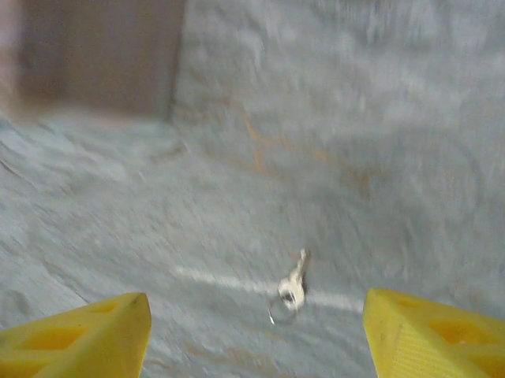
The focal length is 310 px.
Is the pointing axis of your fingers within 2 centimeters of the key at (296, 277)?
no
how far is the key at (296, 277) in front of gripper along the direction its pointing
5.2 centimeters
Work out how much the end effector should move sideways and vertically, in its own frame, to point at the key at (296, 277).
2.1 centimeters right, 3.4 centimeters down
